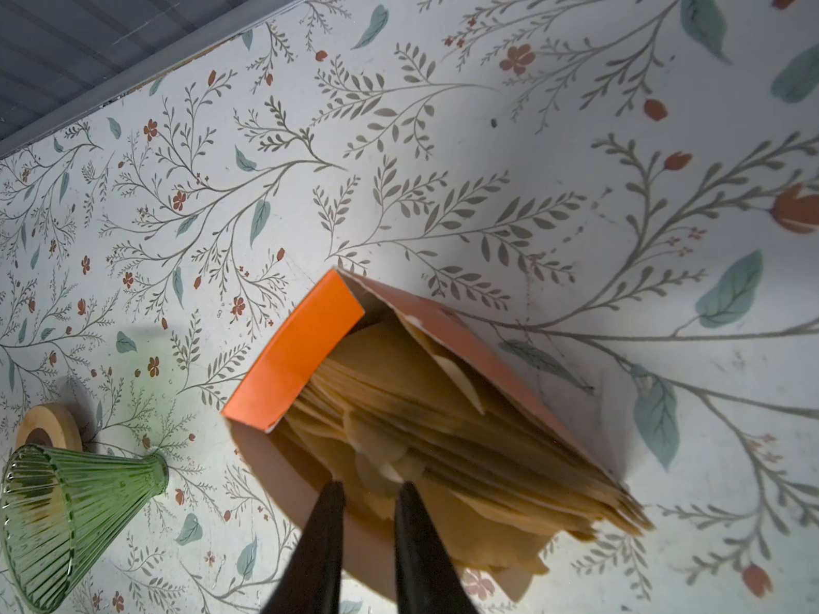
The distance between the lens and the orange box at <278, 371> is 10 centimeters.
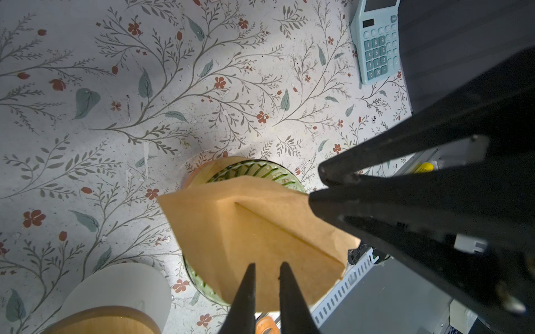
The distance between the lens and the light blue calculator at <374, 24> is 35 centimeters.
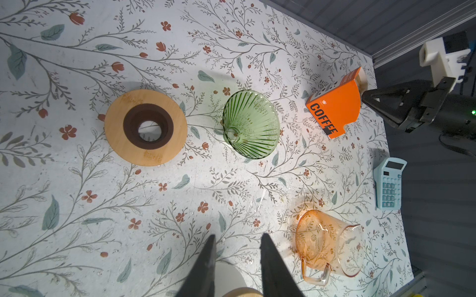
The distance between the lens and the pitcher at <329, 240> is 30 centimeters.
